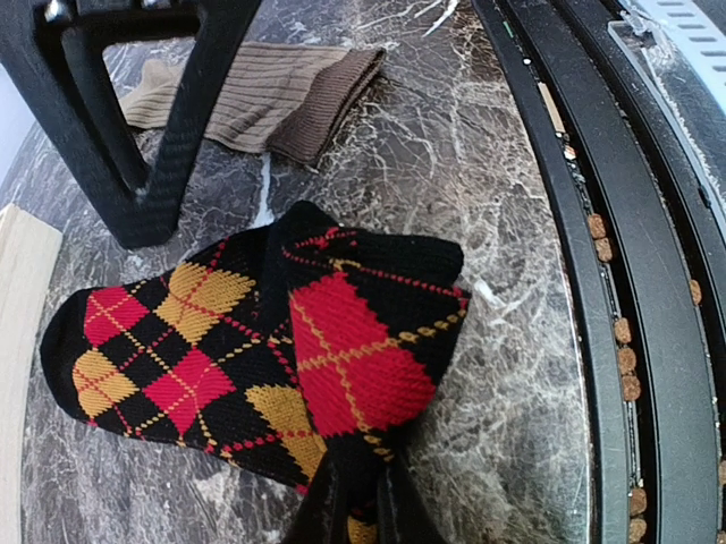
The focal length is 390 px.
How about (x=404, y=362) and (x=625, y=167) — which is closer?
(x=404, y=362)

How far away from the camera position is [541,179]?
121 millimetres

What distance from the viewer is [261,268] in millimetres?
140

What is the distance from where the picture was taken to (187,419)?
129mm

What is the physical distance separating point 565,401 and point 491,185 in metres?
0.075

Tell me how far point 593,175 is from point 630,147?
0.066ft

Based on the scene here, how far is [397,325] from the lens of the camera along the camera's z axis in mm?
75

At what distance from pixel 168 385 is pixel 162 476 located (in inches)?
1.53

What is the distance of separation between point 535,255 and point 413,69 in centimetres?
10.8

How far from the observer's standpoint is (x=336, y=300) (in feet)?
0.269

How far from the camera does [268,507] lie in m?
0.112

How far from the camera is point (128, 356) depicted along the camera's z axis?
0.504 ft

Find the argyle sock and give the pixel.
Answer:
(285, 341)

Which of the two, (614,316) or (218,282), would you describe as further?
(218,282)

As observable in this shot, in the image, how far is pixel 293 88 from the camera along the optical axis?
0.183 meters

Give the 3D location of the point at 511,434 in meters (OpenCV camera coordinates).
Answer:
(0.044, 0.045, 0.096)

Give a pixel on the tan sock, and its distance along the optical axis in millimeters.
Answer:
(262, 95), 193 millimeters

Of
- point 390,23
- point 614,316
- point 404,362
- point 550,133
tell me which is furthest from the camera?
point 390,23

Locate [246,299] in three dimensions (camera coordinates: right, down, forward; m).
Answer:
(-0.038, 0.009, 0.137)
